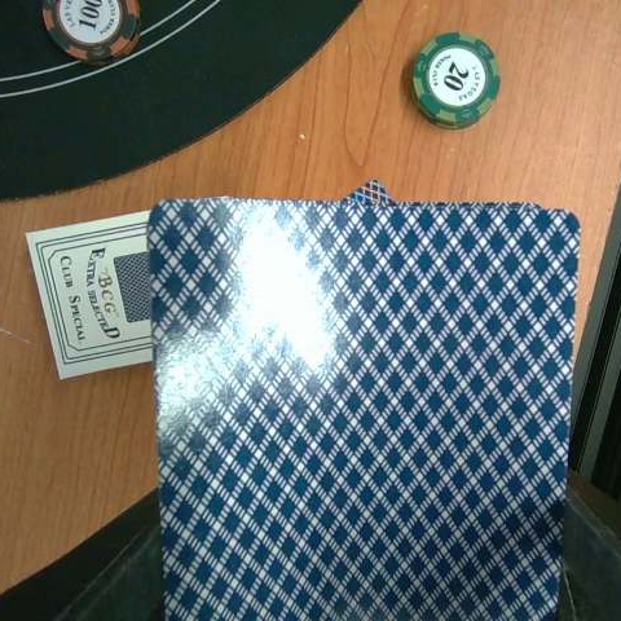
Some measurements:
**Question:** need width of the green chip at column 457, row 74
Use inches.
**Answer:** 1.6

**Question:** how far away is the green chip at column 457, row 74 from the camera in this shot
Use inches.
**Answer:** 9.0

